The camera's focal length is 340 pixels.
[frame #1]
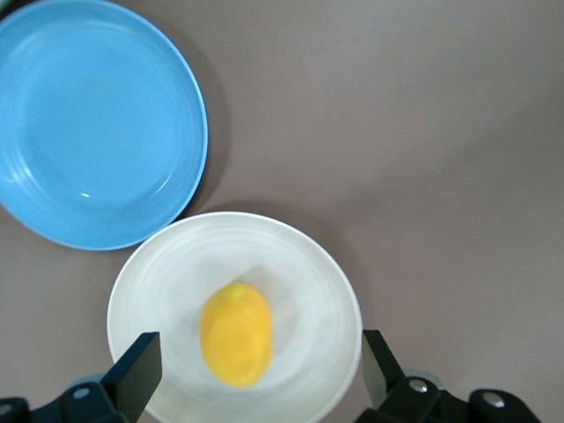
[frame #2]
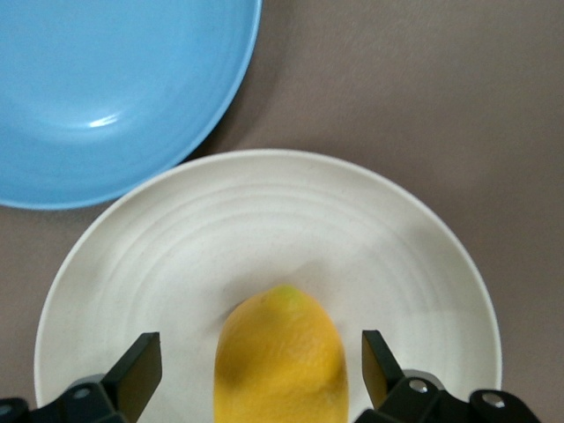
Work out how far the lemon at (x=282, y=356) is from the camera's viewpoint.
approx. 133 millimetres
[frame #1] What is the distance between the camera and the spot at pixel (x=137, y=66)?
approx. 273 millimetres
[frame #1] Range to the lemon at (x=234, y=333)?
approx. 257 millimetres
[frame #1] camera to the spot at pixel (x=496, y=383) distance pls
approx. 328 millimetres
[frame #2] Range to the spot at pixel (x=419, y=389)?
approx. 102 millimetres
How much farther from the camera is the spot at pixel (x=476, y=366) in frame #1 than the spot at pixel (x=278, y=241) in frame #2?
157 millimetres
